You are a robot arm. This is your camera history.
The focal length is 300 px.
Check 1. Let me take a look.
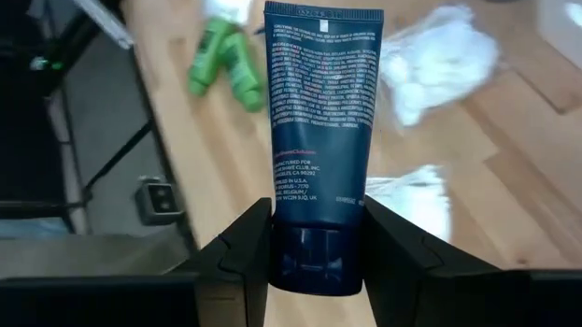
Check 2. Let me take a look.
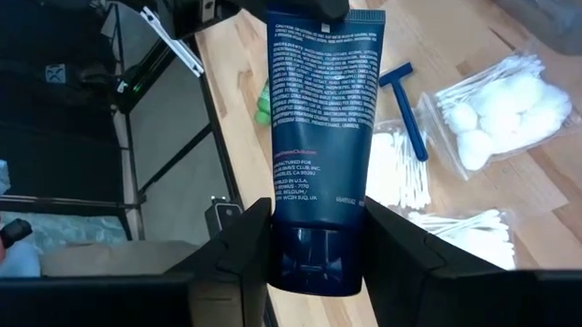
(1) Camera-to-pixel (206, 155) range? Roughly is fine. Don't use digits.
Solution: one hundred ninety-one centimetres
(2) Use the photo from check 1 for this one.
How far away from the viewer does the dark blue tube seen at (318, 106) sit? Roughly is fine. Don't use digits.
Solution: nine centimetres
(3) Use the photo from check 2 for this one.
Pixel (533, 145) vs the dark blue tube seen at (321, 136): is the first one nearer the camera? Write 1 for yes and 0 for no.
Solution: 0
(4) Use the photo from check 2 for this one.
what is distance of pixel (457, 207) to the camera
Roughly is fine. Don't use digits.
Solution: twenty-eight centimetres
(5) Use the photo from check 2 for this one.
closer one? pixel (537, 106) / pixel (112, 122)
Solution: pixel (537, 106)
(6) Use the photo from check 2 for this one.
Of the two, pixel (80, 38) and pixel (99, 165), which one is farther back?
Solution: pixel (80, 38)
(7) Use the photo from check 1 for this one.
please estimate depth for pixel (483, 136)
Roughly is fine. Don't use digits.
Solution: twenty-four centimetres
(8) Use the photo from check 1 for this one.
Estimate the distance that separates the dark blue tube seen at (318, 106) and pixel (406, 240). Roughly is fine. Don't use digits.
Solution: five centimetres
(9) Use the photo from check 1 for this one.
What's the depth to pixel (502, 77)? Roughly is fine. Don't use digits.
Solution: twenty-four centimetres
